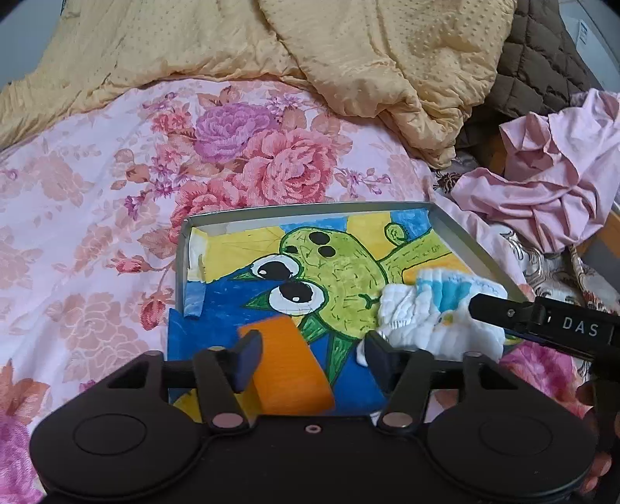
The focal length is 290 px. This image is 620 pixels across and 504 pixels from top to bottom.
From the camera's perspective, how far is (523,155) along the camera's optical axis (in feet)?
1.396

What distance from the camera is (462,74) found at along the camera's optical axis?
0.424 metres

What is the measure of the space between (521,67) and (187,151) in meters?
0.670

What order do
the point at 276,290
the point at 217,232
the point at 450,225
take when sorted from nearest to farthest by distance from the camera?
the point at 276,290
the point at 217,232
the point at 450,225

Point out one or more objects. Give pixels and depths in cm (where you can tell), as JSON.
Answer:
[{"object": "brown quilted cover", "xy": [543, 66]}, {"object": "yellow quilt", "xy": [349, 58], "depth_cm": 44.6}, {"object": "crumpled pink garment", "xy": [550, 171], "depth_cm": 33.3}, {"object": "orange cloth", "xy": [289, 368], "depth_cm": 16.6}, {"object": "shallow grey tray", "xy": [310, 211], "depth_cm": 36.5}]

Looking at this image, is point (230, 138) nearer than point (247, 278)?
No

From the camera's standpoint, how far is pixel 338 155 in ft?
1.446

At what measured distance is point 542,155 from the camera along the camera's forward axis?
0.372m

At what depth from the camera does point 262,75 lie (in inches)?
17.57

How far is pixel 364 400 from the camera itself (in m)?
0.211

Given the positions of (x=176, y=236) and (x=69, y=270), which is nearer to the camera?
(x=69, y=270)

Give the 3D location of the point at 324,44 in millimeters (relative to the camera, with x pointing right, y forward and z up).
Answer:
(22, 441, 432)

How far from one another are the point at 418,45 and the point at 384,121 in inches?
9.94

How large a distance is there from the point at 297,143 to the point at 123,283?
323 mm

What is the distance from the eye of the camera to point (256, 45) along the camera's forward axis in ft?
1.372

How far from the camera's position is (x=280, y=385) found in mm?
156

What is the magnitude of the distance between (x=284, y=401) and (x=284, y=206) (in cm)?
24.9

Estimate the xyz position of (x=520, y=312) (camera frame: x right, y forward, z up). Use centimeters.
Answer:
(11.4, 12.9, -2.5)
